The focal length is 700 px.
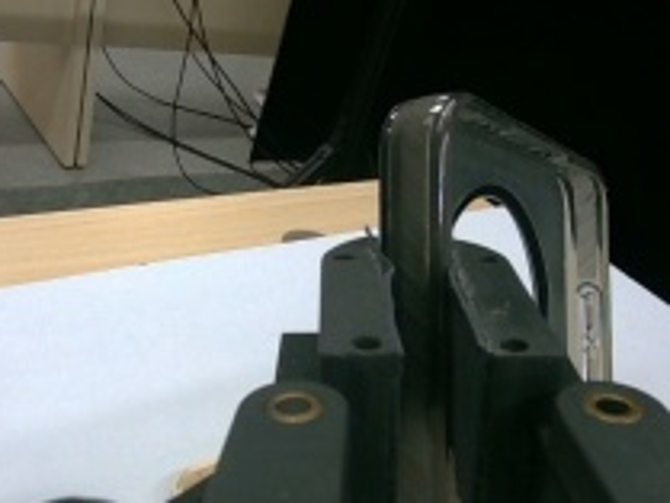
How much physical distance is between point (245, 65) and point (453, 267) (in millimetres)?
1907

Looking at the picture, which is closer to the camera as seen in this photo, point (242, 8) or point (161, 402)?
point (161, 402)

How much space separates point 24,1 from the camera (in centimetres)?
150.2

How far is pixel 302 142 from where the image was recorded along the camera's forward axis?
1.660 m

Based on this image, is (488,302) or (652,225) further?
(652,225)

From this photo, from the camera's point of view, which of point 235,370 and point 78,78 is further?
point 78,78

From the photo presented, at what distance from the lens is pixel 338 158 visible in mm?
1596

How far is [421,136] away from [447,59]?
135.5cm

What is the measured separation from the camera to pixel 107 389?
344 millimetres

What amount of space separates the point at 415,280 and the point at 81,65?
1713mm

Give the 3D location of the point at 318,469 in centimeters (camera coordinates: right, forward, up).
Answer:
(-0.1, 6.1, -1.9)

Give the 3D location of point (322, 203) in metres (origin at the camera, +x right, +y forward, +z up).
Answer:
(-0.010, 0.611, 0.042)

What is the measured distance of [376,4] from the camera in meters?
1.456

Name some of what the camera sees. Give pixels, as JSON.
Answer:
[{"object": "grey case", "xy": [498, 235]}]

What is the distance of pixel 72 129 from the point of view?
1.736 metres

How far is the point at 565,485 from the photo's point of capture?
67 millimetres

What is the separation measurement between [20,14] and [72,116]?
0.907ft

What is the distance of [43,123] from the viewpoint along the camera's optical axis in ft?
6.067
